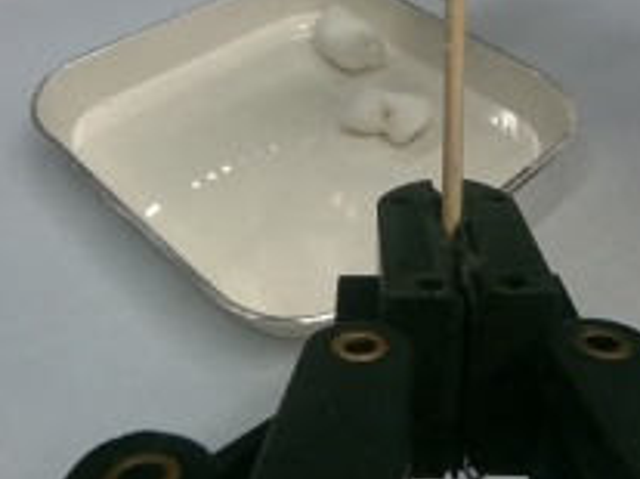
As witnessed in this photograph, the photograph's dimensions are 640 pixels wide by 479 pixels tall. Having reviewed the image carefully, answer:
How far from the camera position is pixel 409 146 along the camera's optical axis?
24.5 centimetres

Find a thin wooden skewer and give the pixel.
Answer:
(456, 32)

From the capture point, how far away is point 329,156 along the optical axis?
0.242 meters

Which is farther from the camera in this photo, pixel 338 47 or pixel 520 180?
pixel 338 47

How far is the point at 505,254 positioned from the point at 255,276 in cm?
13.2

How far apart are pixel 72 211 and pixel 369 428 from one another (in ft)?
0.622

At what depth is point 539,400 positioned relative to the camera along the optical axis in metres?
0.076

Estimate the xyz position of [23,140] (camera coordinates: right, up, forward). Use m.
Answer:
(-0.107, 0.036, 0.252)

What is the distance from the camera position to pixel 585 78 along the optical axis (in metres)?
0.274

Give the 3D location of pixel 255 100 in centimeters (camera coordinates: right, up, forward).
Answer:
(-2.5, 5.4, 26.3)

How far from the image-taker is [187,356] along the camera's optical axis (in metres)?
0.191

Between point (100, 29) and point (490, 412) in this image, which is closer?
point (490, 412)

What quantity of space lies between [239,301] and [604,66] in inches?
7.55

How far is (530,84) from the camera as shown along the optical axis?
247 mm

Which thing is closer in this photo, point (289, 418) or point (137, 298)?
point (289, 418)

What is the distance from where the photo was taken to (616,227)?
219 millimetres

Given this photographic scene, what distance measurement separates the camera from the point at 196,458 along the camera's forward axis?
0.206 ft
